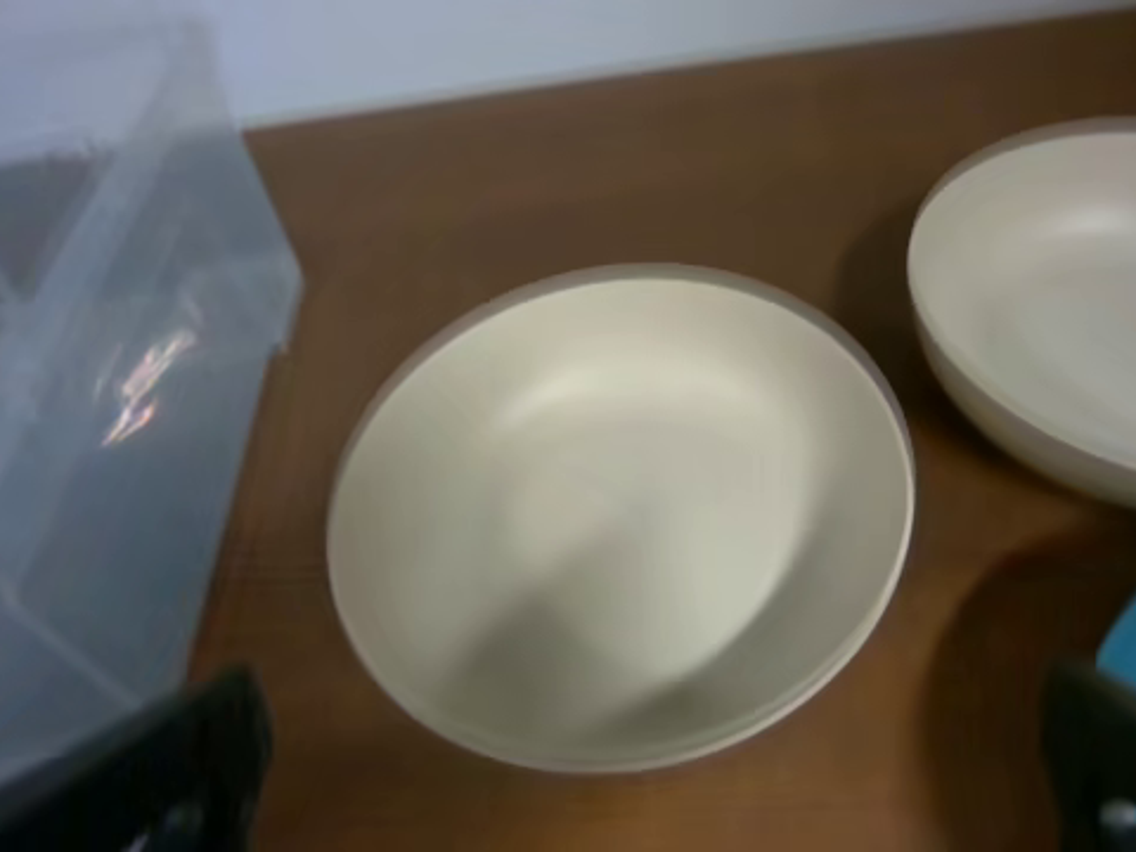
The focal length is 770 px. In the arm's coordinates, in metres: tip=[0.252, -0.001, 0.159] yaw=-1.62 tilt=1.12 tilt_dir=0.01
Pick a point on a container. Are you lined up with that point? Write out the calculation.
Container: at (91, 292)
Spot straight below the gripper: below the image
Error right in the image ≈ -0.177 m
Error up in the image ≈ 0.147 m
Image right, in the arm's axes = (cos(yaw), sin(yaw)) = (cos(-1.62), sin(-1.62)) = (-0.049, -0.999)
Image up, in the arm's axes = (-sin(yaw), cos(yaw)) = (0.999, -0.049)
Move = error right × image right + error up × image up = -0.177 × (-0.049, -0.999) + 0.147 × (0.999, -0.049) = (0.156, 0.170) m
Goal = tip + move = (0.252, -0.001) + (0.156, 0.170) = (0.408, 0.169) m
Length of the move = √(0.156² + 0.170²) = 0.231 m
Lined up (within 0.02 m)? 0.231 ≥ 0.02, so no
